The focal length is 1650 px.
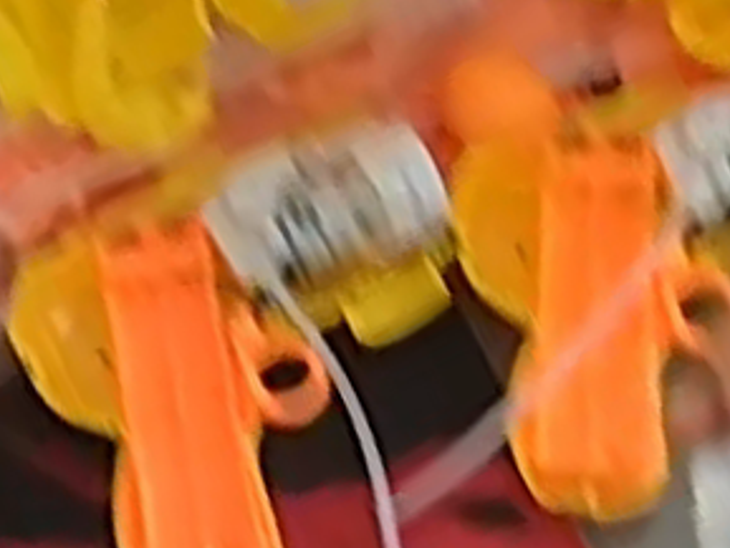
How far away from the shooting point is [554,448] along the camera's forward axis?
481 mm

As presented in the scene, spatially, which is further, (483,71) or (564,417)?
(483,71)

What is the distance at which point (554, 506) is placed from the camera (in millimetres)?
479

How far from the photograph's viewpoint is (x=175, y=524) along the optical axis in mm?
466

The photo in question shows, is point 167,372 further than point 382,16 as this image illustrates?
No

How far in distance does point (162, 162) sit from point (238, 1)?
0.183 feet

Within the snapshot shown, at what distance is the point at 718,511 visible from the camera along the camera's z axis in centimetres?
34.3

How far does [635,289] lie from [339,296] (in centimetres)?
8.9

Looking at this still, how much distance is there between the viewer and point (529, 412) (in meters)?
0.487

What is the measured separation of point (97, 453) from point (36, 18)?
133 millimetres

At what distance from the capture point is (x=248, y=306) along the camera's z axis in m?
0.495

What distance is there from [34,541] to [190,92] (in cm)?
14.4

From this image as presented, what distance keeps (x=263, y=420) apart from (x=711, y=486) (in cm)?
17.2

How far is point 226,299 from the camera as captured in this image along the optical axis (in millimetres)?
495

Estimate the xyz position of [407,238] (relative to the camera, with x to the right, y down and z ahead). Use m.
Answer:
(0.013, -0.011, 0.506)

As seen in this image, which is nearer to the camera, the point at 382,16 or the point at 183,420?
the point at 183,420

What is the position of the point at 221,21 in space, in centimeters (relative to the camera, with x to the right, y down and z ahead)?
(-4.5, -7.8, 50.7)

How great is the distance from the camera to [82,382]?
48.6 centimetres

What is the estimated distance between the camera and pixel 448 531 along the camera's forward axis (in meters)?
0.484

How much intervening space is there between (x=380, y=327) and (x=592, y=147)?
87 millimetres

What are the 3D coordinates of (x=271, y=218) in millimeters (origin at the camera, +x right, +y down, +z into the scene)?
(-28, -17, 497)
